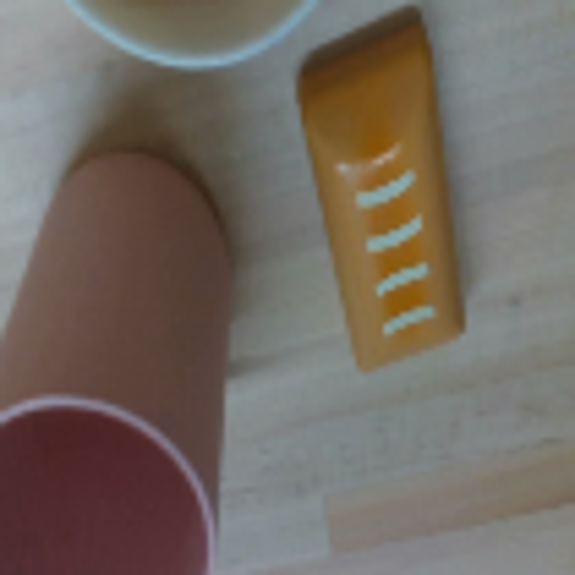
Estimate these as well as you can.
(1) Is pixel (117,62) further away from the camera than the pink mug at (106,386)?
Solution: yes
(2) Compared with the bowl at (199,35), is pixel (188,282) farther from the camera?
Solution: yes
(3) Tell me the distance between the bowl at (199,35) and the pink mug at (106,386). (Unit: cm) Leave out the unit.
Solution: 8
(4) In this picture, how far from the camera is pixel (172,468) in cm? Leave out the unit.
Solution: 25
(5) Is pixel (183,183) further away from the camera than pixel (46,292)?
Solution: yes
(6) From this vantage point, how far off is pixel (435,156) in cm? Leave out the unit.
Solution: 24
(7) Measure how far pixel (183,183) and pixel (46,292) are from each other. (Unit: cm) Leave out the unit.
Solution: 7
